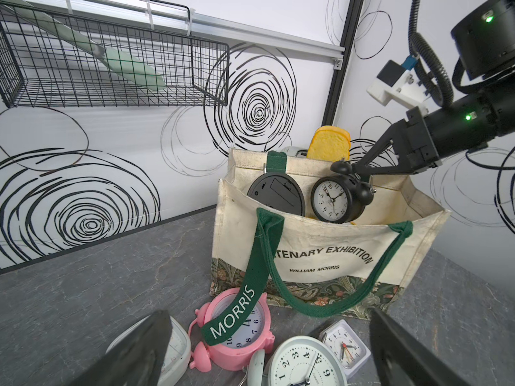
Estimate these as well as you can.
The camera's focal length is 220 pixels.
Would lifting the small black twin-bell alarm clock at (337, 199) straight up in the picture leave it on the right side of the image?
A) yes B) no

A) yes

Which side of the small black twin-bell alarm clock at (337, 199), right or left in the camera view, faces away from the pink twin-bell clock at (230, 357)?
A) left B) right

B) right

